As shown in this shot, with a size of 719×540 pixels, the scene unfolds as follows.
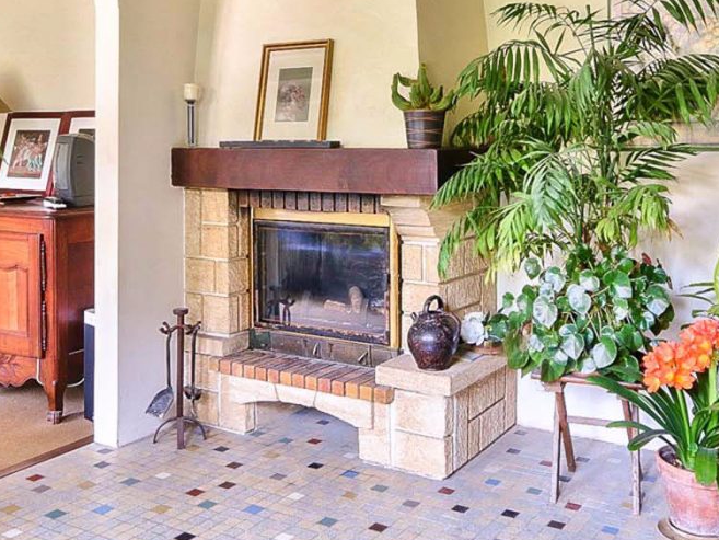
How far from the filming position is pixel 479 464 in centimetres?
345

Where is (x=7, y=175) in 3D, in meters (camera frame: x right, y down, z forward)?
(-1.91, -0.53, 4.66)

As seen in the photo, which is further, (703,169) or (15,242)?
(15,242)

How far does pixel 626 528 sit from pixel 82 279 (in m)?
2.61

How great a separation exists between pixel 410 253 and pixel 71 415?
5.94 feet

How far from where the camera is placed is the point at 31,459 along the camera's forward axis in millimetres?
3561

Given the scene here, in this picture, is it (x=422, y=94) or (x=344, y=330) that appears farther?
(x=344, y=330)

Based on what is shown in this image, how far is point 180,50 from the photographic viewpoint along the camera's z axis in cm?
373

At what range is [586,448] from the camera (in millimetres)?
3619

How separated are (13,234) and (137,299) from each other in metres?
0.81

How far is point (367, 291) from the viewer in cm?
369

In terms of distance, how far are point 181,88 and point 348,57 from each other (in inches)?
32.1

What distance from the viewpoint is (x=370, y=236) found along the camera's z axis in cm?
364

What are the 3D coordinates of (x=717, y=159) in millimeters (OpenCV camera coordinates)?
(1389, -435, 3247)

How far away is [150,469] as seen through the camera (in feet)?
11.3

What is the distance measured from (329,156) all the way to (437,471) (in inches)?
49.3

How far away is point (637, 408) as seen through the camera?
3.19 metres

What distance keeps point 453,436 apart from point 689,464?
891mm

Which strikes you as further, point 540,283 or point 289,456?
point 289,456

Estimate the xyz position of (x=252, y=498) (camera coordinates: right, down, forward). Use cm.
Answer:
(-37, 77, 316)

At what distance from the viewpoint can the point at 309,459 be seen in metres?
3.53
